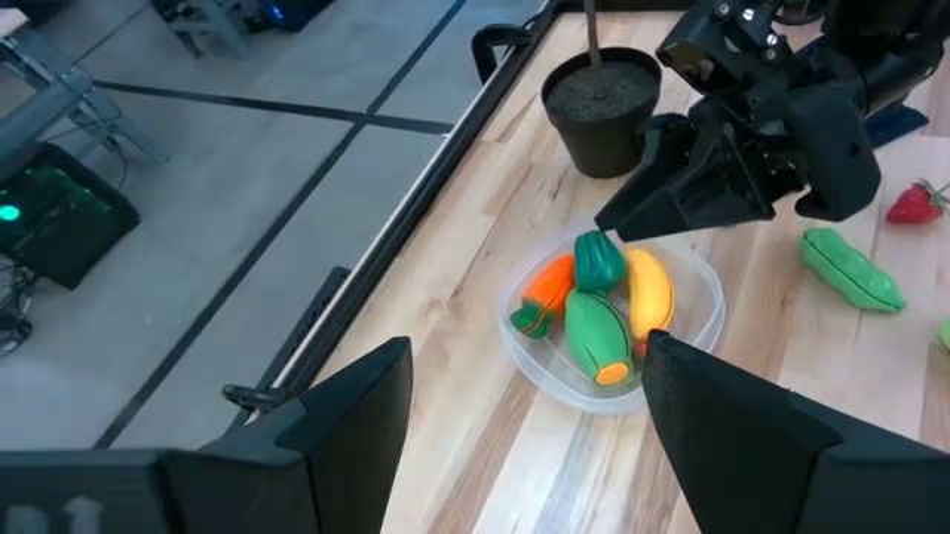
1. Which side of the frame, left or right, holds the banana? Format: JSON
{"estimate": "right"}
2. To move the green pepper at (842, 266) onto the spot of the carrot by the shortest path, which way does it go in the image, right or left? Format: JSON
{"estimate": "left"}
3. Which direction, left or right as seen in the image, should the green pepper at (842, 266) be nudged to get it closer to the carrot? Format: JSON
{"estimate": "left"}
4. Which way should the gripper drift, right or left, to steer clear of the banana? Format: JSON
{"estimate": "left"}
